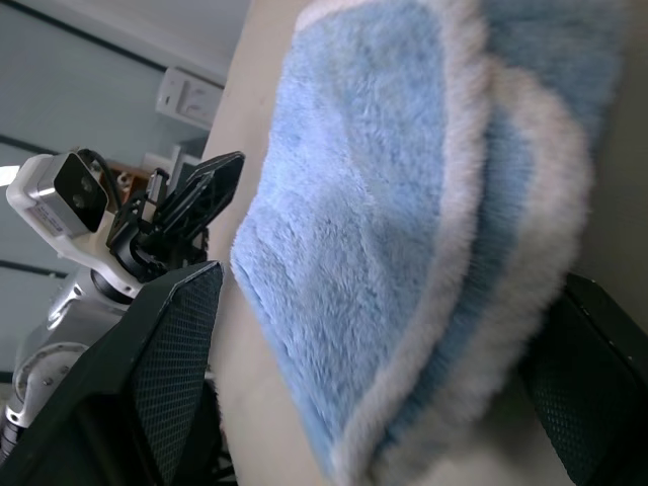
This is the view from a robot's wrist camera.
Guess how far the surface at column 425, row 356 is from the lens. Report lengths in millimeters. About 67 millimeters
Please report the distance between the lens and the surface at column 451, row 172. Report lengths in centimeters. About 6.8 centimeters
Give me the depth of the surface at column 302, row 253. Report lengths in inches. About 4.3 inches
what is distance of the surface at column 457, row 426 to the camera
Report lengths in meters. About 0.069 meters
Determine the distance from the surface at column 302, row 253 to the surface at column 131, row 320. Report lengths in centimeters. About 5.1 centimeters
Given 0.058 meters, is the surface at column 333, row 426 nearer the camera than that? Nope
